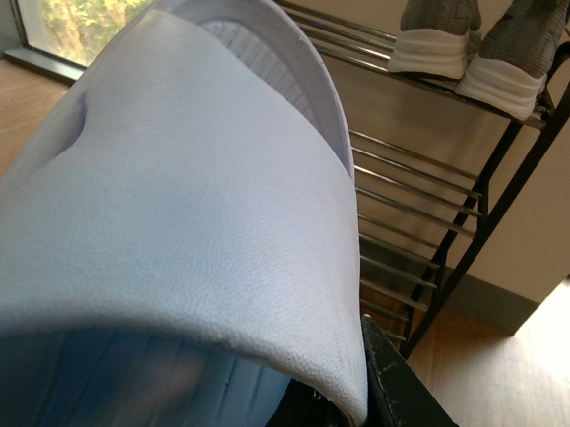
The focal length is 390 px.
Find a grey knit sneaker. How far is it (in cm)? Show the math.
Location: (438, 33)
Endpoints: (399, 32), (480, 41)
Span in pixels = sqrt((480 - 399)^2 + (41 - 32)^2) = 81 px
True span: about 8.3 cm
Depth = focal length * true span / span in pixels = 390 * 8.3 / 81 = 40.0 cm
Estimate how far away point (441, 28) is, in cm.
37.6
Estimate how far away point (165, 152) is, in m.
0.071
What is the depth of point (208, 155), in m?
0.073
